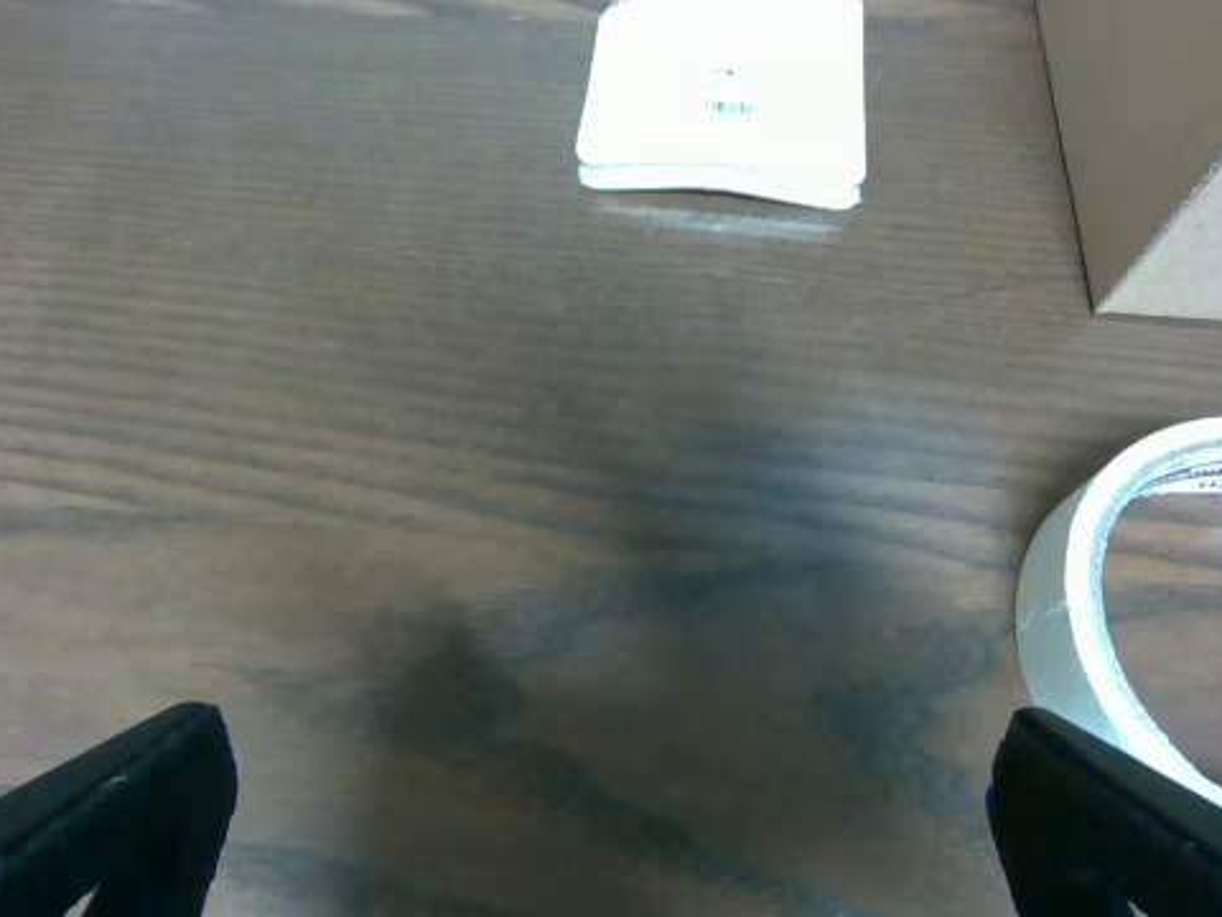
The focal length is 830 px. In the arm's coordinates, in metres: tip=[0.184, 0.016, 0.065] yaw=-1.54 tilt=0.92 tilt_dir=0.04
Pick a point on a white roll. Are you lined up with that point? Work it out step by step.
White roll: pixel (1210, 635)
Going straight down, the gripper lands at: (607, 804)
Error right in the image ≈ 0.130 m
Error up in the image ≈ 0.033 m
Image right, in the arm's axes = (cos(yaw), sin(yaw)) = (cos(-1.54), sin(-1.54)) = (0.031, -1.000)
Image up, in the arm's axes = (-sin(yaw), cos(yaw)) = (1.000, 0.031)
Move = error right × image right + error up × image up = 0.130 × (0.031, -1.000) + 0.033 × (1.000, 0.031) = (0.037, -0.129) m
Target = tip + move = (0.184, 0.016) + (0.037, -0.129) = (0.221, -0.113) m
Distance to move = √(0.037² + (-0.129)²) = 0.134 m
Lined up (within 0.02 m)? 0.134 ≥ 0.02, so no
